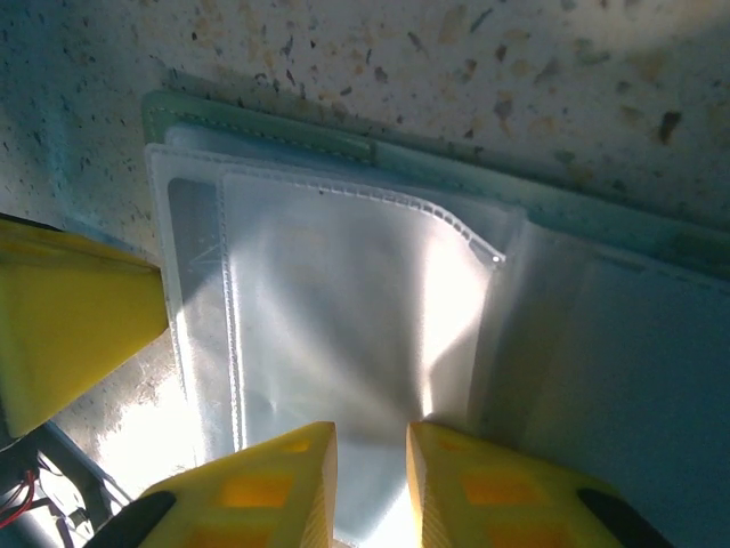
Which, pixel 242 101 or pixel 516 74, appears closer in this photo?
pixel 516 74

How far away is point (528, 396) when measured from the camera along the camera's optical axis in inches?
2.85

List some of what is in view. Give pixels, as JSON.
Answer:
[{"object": "clear sleeve", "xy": [342, 297]}]

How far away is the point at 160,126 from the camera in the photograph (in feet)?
0.344

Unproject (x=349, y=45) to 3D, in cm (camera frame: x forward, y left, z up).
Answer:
(7.2, 0.3, 3.8)

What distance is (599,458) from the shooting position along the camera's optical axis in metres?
0.070

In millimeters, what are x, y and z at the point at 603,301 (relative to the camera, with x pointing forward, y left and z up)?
(60, -32, -3)

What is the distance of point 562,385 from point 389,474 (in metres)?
0.048

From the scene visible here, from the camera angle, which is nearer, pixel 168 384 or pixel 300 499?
pixel 300 499

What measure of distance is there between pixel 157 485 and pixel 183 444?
120 mm

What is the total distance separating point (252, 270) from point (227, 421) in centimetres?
5.6

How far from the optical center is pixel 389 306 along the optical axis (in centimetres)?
8.0

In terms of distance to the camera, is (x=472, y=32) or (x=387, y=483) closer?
(x=472, y=32)

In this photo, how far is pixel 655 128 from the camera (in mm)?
54

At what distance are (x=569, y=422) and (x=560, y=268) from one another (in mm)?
27

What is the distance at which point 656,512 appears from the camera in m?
0.069

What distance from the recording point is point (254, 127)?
8.8 centimetres

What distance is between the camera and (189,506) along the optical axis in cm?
6.0
